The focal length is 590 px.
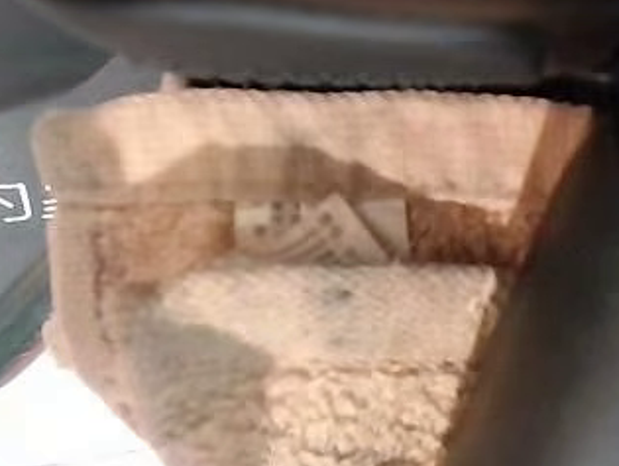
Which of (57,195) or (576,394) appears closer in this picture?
(576,394)

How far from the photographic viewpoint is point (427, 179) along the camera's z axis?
0.247 feet

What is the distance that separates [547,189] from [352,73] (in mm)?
25

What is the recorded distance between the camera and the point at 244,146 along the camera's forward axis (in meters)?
0.08

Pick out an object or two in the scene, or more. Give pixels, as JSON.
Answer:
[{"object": "label", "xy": [297, 229]}]

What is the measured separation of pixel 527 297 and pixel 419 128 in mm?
26

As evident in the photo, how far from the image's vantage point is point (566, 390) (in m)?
0.06

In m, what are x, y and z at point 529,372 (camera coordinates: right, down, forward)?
(0.023, 0.015, 0.060)

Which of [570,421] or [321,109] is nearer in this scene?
[570,421]

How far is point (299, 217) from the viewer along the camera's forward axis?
84 mm

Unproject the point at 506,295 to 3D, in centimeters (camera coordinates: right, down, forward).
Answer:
(2.3, 0.7, 6.8)

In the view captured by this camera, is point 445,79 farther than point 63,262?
No

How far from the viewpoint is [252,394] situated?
0.08m

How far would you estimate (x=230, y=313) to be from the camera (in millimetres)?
82

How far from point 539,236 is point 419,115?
2.2cm

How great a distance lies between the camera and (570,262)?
57mm

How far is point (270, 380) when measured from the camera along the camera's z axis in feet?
0.25
